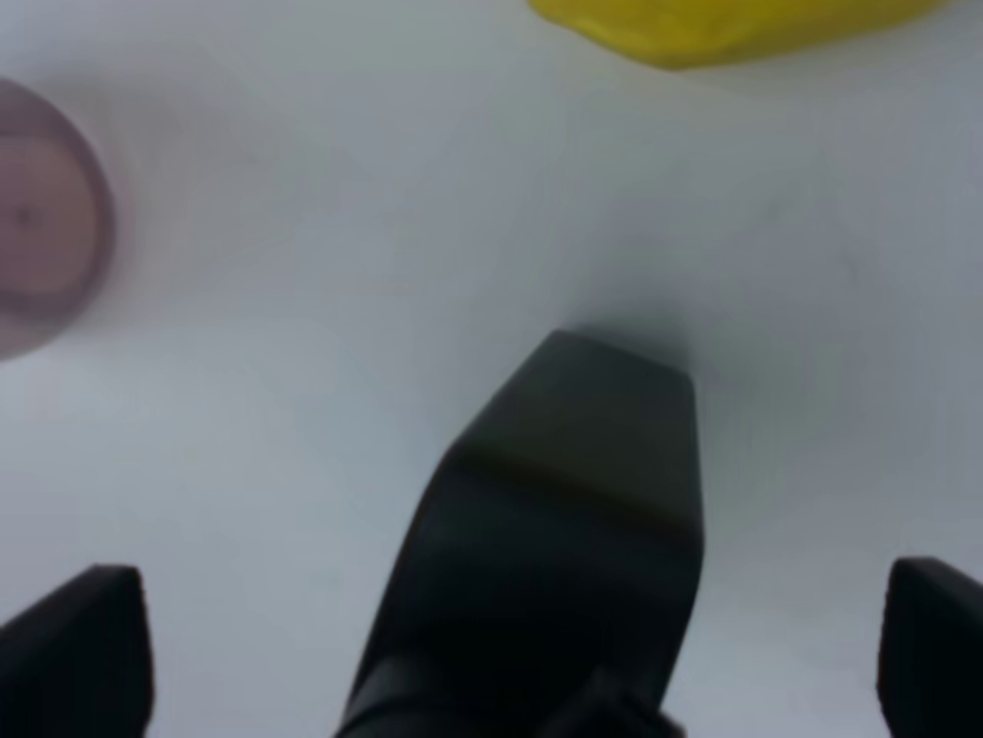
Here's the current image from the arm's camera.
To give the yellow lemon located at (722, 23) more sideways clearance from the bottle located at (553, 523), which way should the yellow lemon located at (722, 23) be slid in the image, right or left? Right
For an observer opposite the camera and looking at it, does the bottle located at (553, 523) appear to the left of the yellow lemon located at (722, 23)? No
